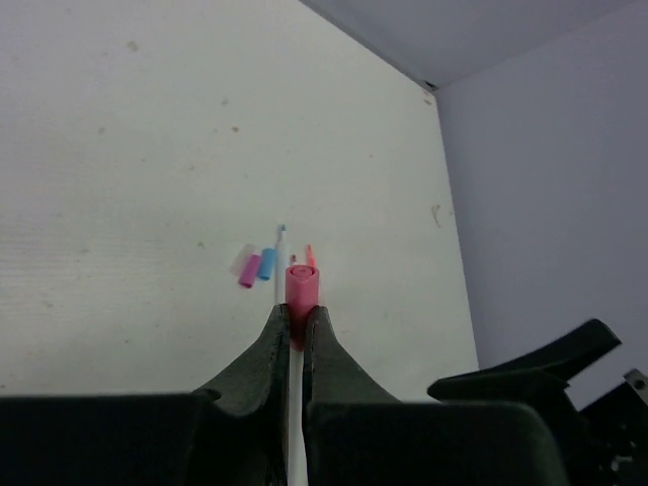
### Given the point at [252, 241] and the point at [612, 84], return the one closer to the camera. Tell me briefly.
The point at [252, 241].

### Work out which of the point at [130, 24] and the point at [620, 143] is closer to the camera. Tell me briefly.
It looks like the point at [130, 24] is nearer.

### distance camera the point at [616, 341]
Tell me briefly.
I'd estimate 0.247 m.

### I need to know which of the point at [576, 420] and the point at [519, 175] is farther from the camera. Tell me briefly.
I think the point at [519, 175].

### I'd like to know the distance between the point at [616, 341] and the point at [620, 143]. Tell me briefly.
Roughly 0.580 m.

